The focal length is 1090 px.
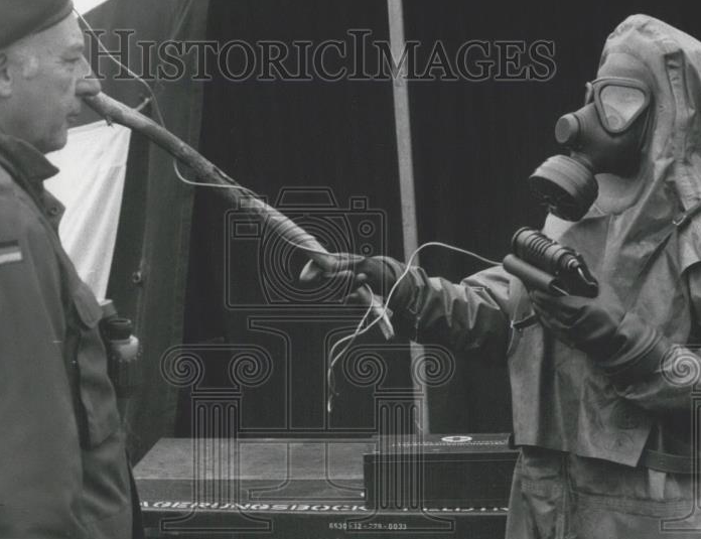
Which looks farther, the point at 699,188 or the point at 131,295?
the point at 131,295

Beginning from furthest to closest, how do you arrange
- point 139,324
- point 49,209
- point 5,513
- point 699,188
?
point 139,324 → point 699,188 → point 49,209 → point 5,513

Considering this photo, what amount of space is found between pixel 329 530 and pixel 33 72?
2.06 meters

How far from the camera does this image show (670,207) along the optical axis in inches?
103

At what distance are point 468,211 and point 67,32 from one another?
317 centimetres

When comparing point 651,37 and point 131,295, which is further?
point 131,295

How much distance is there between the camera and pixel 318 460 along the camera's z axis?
13.6 ft

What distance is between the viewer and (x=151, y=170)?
4396 millimetres

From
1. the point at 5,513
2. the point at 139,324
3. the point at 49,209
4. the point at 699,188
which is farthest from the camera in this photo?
the point at 139,324

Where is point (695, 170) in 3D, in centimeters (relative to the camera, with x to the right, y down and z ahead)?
(82, -24, 263)

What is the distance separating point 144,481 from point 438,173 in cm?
201

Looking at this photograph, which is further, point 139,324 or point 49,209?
point 139,324

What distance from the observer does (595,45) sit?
4.84 meters

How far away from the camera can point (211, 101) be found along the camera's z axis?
4.94m

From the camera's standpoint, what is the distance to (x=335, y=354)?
5.05 m

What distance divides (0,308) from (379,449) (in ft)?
6.53

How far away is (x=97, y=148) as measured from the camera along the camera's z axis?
15.1 ft

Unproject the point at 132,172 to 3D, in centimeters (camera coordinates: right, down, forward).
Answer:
(-94, -42, 464)

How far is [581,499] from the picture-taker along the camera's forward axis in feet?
8.70

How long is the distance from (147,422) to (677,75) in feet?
8.67

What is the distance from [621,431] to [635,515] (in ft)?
0.65

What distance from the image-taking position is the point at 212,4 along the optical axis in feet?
15.5

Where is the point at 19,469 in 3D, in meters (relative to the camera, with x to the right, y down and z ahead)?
(-0.50, 0.30, 1.64)
